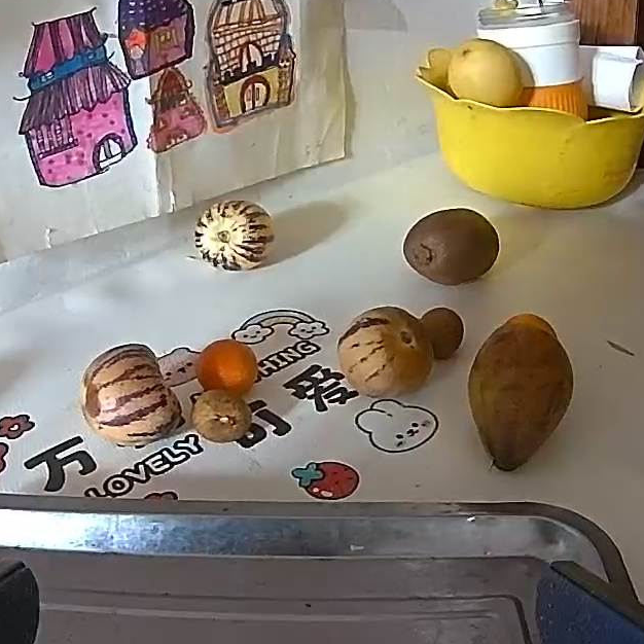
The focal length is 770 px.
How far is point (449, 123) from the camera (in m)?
0.58
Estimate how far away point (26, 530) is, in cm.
32.8
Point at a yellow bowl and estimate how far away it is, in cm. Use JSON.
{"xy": [536, 148], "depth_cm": 53.4}
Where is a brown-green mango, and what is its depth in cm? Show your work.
Position in the image: (517, 393)
Endpoints: (490, 334), (546, 441)
Size in the image = sqrt((546 - 490)^2 + (441 - 334)^2) = 121 px
Real size ≈ 5.9 cm
Depth = focal length * real size / size in the image = 770 * 5.9 / 121 = 37.5 cm
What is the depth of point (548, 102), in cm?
54.3
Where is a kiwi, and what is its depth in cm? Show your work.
Position in the image: (451, 246)
Endpoints: (402, 246), (499, 246)
Size in the image = 499 - 402 = 97 px
Real size ≈ 6.5 cm
Depth = focal length * real size / size in the image = 770 * 6.5 / 97 = 51.6 cm
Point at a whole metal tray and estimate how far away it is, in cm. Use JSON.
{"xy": [258, 529], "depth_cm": 32.6}
